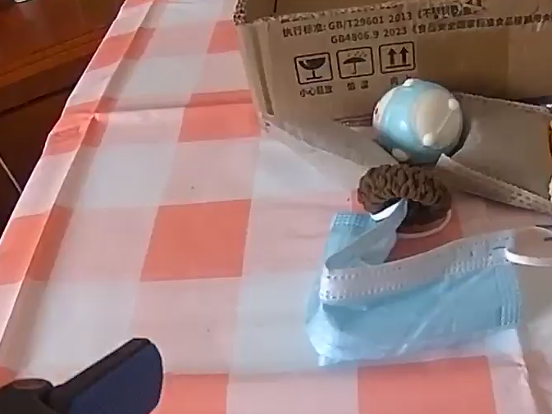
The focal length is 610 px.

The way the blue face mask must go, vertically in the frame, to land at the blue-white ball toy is up.
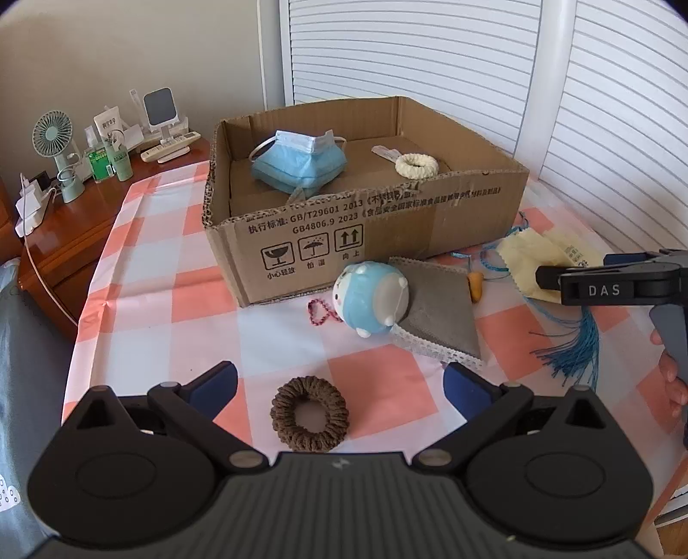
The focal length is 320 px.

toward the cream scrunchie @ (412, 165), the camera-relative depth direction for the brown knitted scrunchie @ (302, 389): farther
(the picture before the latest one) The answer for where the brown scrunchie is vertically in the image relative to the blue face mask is up.
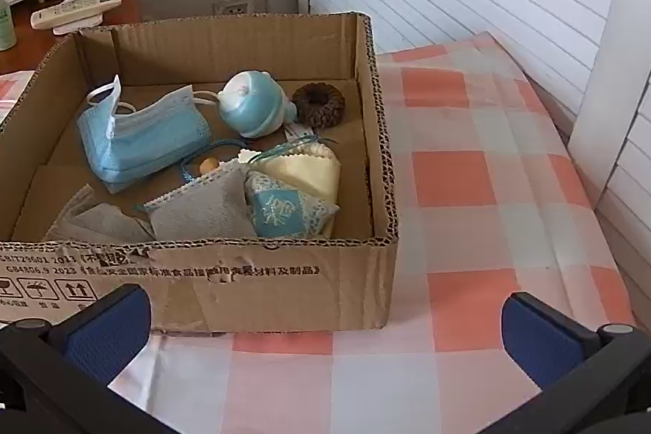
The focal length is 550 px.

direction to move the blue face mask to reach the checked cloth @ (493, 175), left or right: right
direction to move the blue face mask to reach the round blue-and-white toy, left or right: right
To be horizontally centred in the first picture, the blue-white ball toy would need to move left.
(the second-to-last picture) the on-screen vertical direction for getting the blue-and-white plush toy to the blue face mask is up
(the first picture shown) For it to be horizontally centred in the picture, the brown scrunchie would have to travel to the left.
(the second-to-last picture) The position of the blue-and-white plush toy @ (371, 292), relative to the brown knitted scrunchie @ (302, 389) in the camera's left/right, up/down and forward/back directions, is 39mm right, 54mm up and 12mm forward.
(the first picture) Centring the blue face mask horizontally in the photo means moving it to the left.
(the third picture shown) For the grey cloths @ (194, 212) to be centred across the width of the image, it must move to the right.
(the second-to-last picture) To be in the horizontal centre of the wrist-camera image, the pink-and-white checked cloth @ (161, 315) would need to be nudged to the right.
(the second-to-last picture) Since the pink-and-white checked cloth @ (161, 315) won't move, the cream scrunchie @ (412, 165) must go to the left in the image to meet it.
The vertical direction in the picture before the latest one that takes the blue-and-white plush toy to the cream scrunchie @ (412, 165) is up.
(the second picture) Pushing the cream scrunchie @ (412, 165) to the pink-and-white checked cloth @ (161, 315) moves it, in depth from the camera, closer
